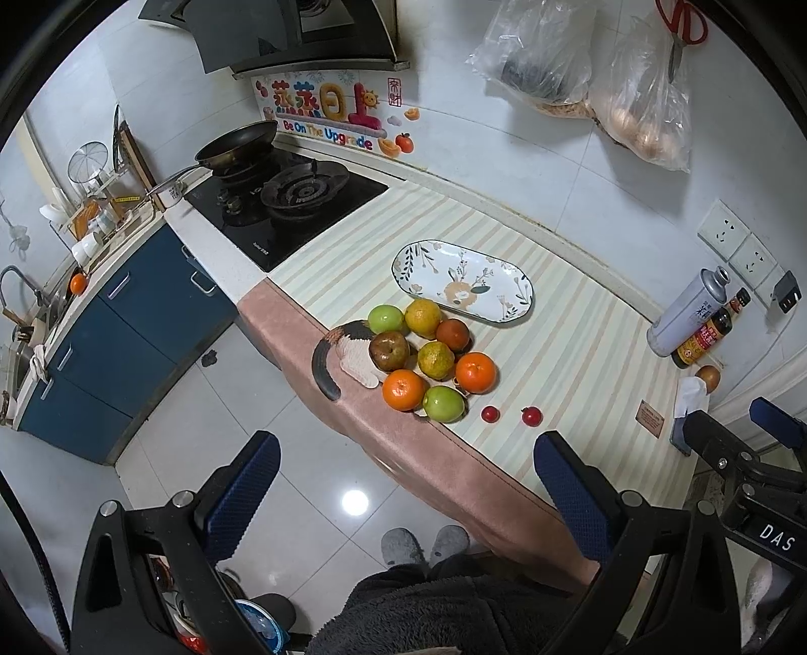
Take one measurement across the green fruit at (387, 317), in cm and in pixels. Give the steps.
Physical span ≈ 5.8 cm
Endpoints: (368, 320), (403, 316)
Span in the image = √((403 − 368)² + (320 − 316)²) = 35 px
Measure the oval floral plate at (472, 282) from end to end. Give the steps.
Physical span ≈ 28.0 cm
Endpoints: (394, 258), (532, 302)
Span in the image = √((532 − 394)² + (302 − 258)²) = 145 px
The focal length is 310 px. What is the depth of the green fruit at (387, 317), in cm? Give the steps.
Depth = focal length × physical span ÷ span in the image = 310 × 5.8 ÷ 35 = 51.4 cm
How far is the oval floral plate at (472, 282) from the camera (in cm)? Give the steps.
Depth = focal length × physical span ÷ span in the image = 310 × 28.0 ÷ 145 = 59.9 cm
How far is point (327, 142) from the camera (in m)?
0.870
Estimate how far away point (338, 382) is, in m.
0.500
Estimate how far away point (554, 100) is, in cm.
33.4
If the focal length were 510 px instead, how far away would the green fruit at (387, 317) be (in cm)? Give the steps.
Depth = focal length × physical span ÷ span in the image = 510 × 5.8 ÷ 35 = 84.5 cm
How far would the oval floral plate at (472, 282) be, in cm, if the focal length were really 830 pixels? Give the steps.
Depth = focal length × physical span ÷ span in the image = 830 × 28.0 ÷ 145 = 160.3 cm
